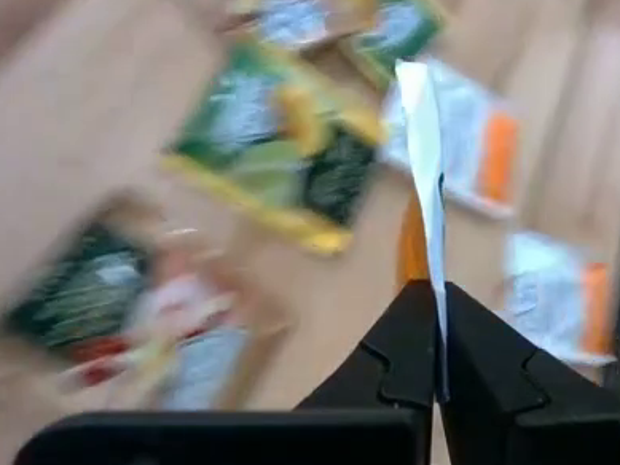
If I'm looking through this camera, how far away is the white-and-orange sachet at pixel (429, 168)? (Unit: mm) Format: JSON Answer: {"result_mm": 99}
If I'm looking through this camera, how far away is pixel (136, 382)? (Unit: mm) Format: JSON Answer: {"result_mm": 176}
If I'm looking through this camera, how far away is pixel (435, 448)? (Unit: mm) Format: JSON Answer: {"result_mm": 226}
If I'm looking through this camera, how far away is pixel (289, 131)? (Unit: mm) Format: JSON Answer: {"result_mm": 213}
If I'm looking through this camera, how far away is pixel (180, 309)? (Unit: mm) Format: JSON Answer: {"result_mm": 187}
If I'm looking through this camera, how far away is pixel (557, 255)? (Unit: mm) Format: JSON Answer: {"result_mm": 284}
